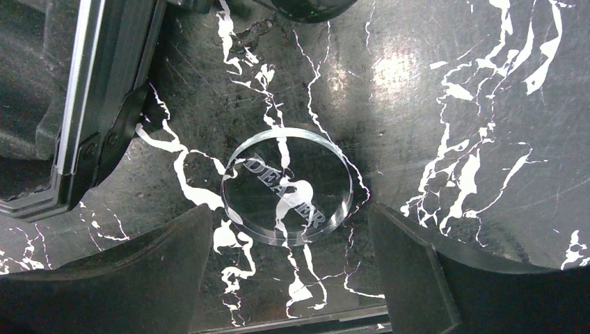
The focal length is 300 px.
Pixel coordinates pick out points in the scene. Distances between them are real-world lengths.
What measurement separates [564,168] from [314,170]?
127mm

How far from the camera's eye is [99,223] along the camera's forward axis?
16.1 centimetres

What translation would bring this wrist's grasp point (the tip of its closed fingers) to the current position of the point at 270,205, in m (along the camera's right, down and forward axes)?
(-0.011, -0.001, 0.006)

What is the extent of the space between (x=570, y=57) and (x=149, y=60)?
0.550 feet

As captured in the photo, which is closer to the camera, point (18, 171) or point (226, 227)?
point (18, 171)

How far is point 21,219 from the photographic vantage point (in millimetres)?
96

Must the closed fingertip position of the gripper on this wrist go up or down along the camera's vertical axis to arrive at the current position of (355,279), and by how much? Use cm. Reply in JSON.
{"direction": "down", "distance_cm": 4.9}

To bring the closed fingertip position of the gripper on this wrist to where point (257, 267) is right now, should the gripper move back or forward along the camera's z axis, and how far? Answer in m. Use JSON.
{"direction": "forward", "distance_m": 0.030}

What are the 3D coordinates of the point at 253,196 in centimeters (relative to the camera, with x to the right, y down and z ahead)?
(-2.1, 1.3, 15.2)

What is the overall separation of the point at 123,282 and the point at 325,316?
0.540 ft

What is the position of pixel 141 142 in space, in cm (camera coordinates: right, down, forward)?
(-7.1, -1.3, 13.9)

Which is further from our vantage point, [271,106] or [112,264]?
[271,106]

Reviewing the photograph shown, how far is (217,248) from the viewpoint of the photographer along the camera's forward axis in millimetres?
172

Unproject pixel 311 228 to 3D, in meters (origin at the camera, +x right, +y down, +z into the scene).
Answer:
(0.009, 0.032, 0.163)

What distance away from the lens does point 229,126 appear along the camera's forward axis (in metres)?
0.136

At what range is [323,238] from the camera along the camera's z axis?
0.556ft

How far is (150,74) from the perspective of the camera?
0.124 metres

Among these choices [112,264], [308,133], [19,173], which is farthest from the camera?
[308,133]

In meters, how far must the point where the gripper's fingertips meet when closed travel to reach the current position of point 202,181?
0.046

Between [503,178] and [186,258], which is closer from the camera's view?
[186,258]

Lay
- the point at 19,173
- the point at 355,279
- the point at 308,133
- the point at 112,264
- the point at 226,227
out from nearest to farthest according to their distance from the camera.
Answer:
the point at 112,264
the point at 19,173
the point at 308,133
the point at 226,227
the point at 355,279

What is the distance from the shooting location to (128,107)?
10.7cm

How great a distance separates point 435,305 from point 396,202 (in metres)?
0.084

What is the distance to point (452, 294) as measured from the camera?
7.0cm

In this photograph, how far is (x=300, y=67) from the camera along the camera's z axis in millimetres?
124

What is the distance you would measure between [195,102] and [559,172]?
0.181 metres

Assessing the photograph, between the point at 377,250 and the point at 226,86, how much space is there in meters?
0.096
